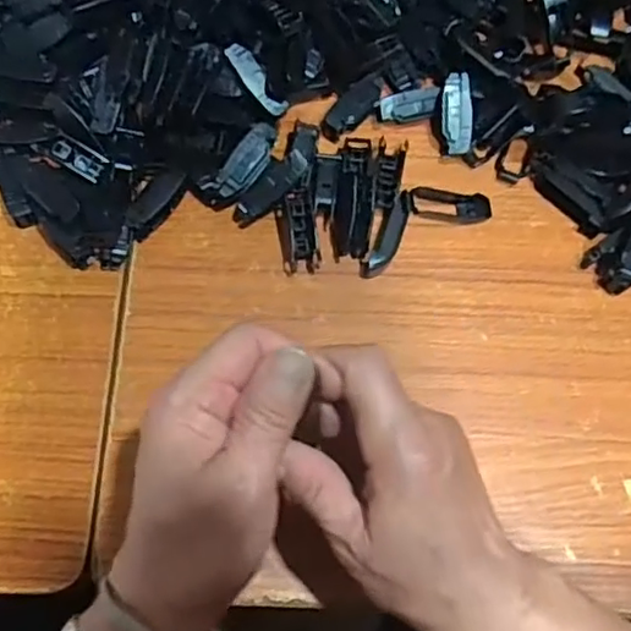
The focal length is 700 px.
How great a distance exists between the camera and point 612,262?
16.27 inches

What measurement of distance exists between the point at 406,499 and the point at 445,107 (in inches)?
10.33

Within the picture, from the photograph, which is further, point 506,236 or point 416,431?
point 506,236

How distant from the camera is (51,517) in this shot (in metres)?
0.36

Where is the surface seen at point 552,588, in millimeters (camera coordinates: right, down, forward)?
(96, 111, 290)

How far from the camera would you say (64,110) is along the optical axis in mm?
413

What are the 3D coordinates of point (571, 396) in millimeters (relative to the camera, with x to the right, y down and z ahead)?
(141, 45, 395)

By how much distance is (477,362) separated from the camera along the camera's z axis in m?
0.40

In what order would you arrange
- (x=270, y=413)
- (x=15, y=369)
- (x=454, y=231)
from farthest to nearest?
(x=454, y=231) > (x=15, y=369) > (x=270, y=413)

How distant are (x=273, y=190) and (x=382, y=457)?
7.49 inches

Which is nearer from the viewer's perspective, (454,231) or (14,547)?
(14,547)

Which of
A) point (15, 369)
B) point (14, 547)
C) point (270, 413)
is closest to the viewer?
point (270, 413)

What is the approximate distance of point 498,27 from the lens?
46.0 cm

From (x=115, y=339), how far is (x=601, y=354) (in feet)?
0.90

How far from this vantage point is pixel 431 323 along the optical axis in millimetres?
409

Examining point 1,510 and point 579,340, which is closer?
point 1,510

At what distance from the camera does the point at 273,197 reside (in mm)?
408

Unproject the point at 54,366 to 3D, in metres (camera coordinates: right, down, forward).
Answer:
(-0.145, 0.028, 0.386)

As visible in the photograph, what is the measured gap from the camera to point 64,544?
1.152 ft

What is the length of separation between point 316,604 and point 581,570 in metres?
0.13

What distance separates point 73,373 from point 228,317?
3.57 inches

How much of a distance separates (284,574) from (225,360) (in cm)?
14.0

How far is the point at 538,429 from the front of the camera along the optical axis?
1.279ft
